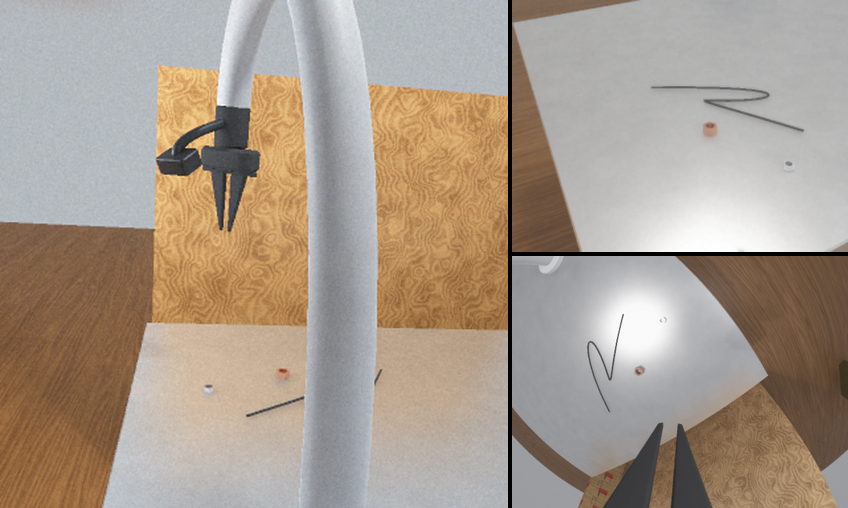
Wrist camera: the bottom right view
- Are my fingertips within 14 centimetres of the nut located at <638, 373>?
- no
